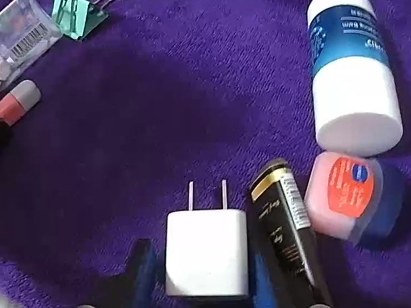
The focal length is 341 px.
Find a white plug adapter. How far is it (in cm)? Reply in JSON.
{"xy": [207, 254], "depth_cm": 10.5}
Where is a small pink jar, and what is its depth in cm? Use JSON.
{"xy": [348, 199], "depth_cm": 11.0}
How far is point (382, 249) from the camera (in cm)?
11.8
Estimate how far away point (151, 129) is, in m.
0.158
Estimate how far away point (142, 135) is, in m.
0.157
